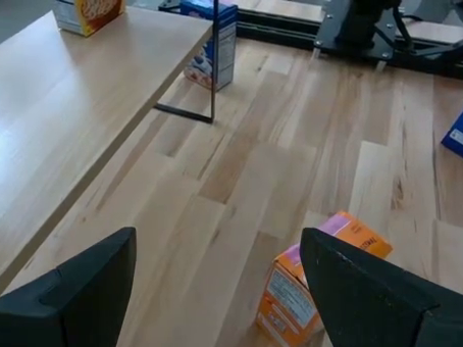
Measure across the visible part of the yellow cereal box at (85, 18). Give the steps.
Actual size ≈ 6.0 cm
Opposite edges: (56, 18), (113, 18)
Size in pixels = 113 - 56 = 57 px
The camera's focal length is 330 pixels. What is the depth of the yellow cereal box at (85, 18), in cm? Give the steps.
Distance = focal length * actual size / size in pixels = 330 * 6.0 / 57 = 34.7 cm
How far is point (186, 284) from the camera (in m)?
0.333
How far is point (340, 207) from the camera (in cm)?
38.4
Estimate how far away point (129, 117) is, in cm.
26.9
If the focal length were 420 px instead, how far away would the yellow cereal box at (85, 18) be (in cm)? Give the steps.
Distance = focal length * actual size / size in pixels = 420 * 6.0 / 57 = 44.2 cm
